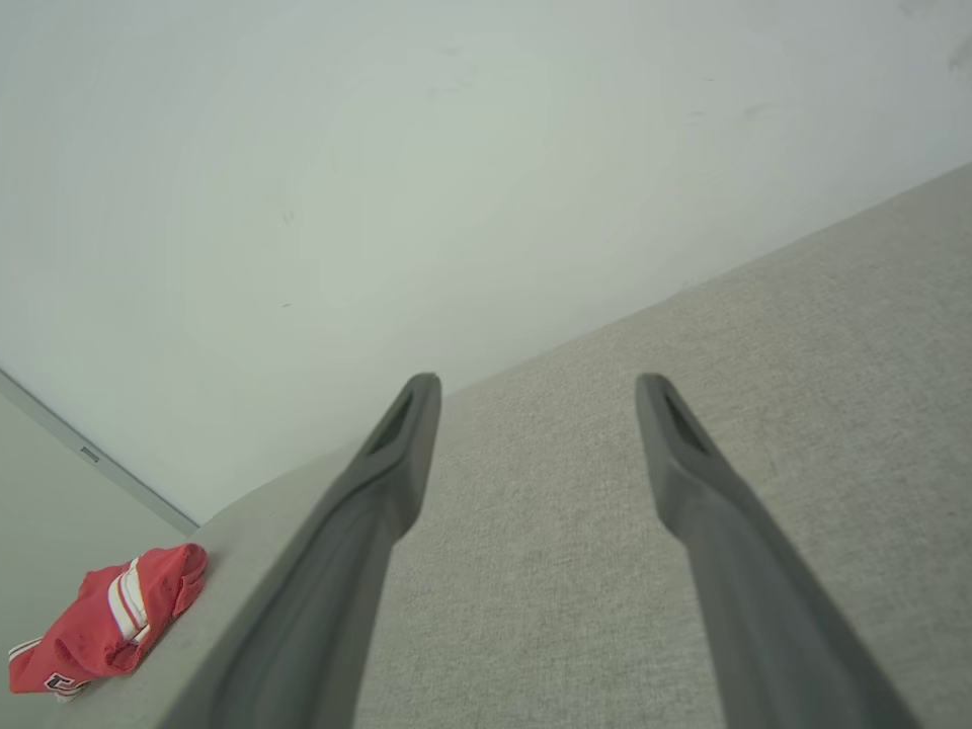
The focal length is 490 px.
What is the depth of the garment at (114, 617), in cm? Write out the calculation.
Physical size: about 18.5 cm
Edges: (39, 691), (189, 544)
Apparent size = sqrt((189 - 39)^2 + (691 - 544)^2) = 210 px
Distance from the camera = focal length * physical size / apparent size = 490 * 18.5 / 210 = 43.2 cm
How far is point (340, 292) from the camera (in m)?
0.70
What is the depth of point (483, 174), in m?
0.59
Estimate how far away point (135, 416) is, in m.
0.90
